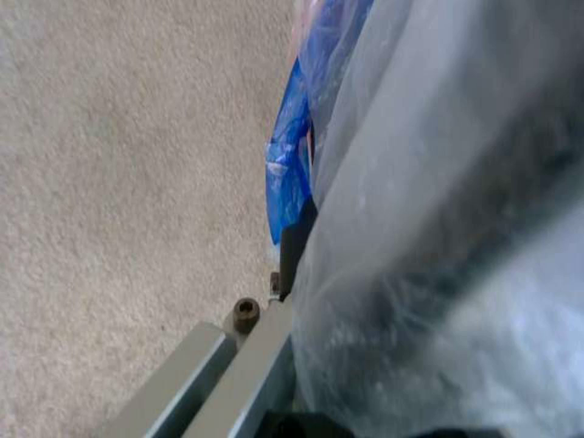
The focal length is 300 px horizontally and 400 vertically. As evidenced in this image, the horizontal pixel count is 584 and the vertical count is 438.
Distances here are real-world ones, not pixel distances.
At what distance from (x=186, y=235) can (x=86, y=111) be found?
12.9 centimetres

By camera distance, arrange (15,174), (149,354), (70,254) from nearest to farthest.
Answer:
(15,174)
(70,254)
(149,354)

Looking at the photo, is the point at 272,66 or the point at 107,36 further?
the point at 272,66

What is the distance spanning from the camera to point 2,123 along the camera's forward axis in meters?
0.242

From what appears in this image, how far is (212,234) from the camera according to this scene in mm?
344

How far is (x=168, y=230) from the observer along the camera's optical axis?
0.321 metres

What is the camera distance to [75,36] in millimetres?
250

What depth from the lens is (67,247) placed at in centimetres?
27.9

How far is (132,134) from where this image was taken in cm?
28.4

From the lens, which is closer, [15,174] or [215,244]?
[15,174]

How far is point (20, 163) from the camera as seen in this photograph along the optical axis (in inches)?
9.92

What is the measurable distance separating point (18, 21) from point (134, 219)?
0.148m

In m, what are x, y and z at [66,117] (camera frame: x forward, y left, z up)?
(0.259, 0.199, 0.068)

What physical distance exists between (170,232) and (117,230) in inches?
2.01

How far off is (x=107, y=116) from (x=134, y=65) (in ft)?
0.142

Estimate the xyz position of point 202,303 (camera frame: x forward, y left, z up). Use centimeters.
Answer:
(35.5, 10.6, -7.6)

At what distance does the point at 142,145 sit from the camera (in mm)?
290

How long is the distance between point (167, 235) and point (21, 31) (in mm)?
174

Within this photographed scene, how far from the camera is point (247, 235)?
0.364 metres

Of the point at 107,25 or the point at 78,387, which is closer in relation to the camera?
the point at 107,25

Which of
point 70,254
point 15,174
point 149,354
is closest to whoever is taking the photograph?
point 15,174

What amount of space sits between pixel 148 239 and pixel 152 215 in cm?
2.1

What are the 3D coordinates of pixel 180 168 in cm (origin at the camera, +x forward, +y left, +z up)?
(31.2, 11.7, 4.0)
